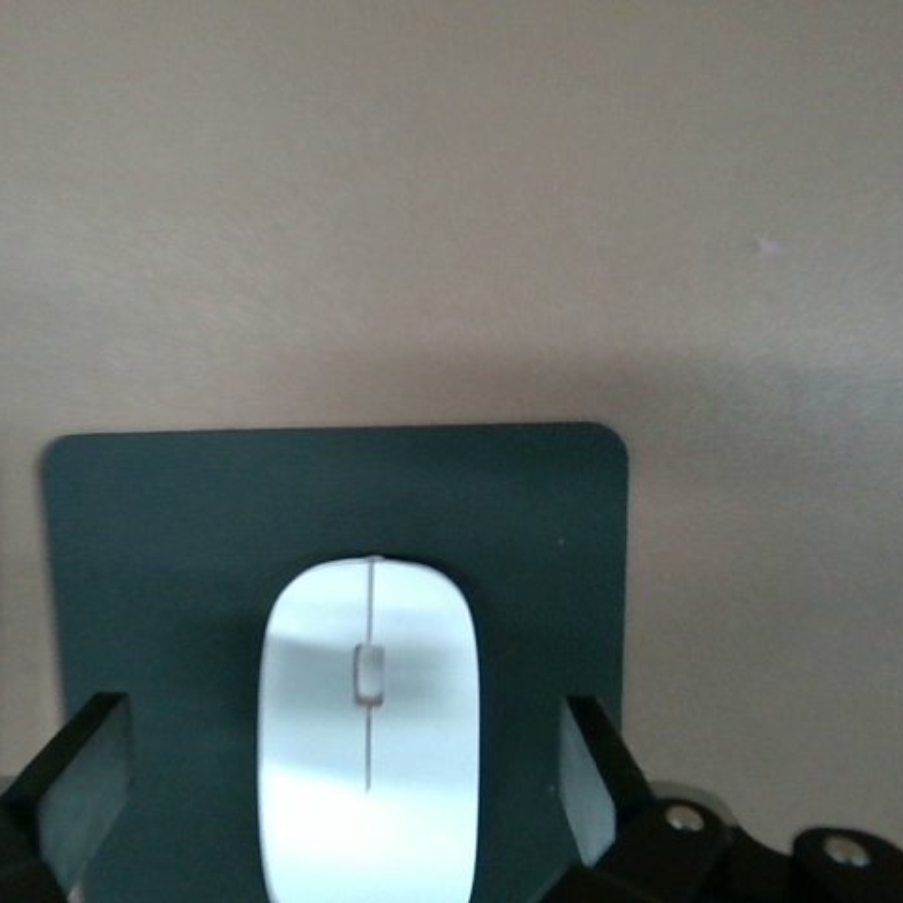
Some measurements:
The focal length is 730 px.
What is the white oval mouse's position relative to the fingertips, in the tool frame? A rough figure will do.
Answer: 0 inches to the right, 1 inch down and 1 inch forward, gripper frame.
